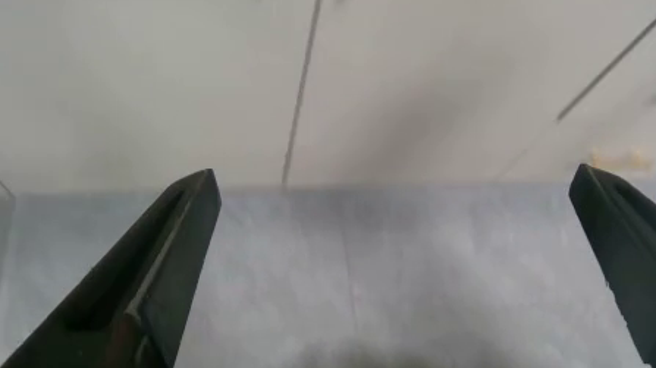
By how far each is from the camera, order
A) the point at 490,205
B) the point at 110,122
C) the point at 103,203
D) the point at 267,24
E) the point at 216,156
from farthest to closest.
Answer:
the point at 490,205, the point at 103,203, the point at 216,156, the point at 110,122, the point at 267,24

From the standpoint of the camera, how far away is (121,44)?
19.22 inches

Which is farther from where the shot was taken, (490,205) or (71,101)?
(490,205)

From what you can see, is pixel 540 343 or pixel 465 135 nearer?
pixel 465 135

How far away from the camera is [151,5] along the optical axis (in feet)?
1.475

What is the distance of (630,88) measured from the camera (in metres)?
0.691

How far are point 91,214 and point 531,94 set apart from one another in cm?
72.3

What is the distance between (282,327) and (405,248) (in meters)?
0.279

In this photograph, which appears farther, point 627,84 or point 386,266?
point 386,266

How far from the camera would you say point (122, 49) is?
492mm

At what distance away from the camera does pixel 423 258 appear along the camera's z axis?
0.913 metres

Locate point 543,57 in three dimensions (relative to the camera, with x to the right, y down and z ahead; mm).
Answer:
(275, -161, 595)

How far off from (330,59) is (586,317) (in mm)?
772

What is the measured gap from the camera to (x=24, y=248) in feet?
2.540

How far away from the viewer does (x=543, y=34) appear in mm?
555

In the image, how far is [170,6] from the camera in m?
0.454

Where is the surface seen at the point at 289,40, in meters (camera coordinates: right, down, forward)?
(-0.039, -0.150, 0.509)

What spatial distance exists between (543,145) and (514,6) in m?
0.377

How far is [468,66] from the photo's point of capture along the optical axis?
59.2 centimetres

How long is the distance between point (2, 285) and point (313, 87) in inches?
22.24

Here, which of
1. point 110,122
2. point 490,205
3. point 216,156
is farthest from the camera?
point 490,205

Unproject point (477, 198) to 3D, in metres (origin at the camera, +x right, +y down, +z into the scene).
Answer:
(0.320, 0.031, 1.002)

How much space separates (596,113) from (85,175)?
77.8cm
